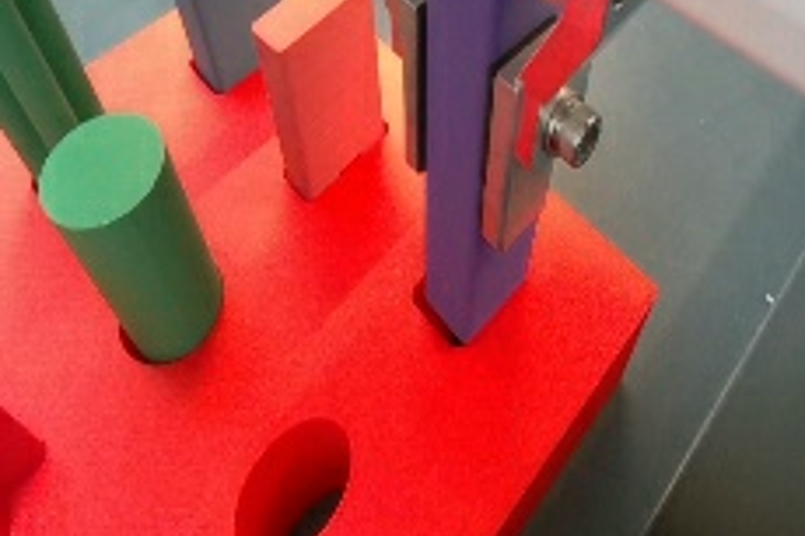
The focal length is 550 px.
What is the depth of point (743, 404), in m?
0.21
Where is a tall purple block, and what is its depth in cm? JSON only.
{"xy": [477, 120], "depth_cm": 12.6}
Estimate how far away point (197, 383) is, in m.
0.17
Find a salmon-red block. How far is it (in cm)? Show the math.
Pixel: (323, 78)
Opposite edges: (266, 92), (375, 67)
Span in the image = √((375 - 266)² + (92 - 67)²) = 112 px
Real span ≈ 4.0 cm
Distance from the camera = focal length · real span / span in the image = 550 · 4.0 / 112 = 19.6 cm
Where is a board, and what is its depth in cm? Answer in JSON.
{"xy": [526, 401], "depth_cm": 17.1}
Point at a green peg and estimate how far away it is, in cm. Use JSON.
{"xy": [127, 239], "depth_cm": 14.3}
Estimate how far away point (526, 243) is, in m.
0.18
